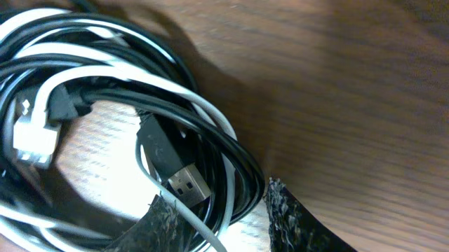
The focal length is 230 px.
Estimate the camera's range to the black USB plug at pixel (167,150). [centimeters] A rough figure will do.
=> 9 centimeters
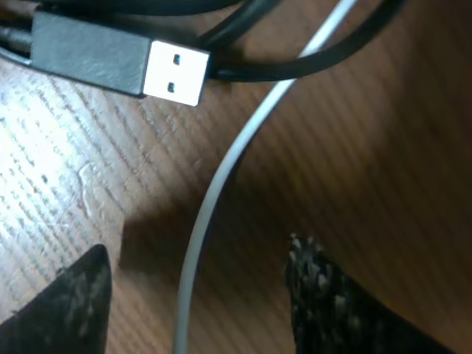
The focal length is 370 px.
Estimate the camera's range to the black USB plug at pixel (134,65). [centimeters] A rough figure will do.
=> 8 centimeters
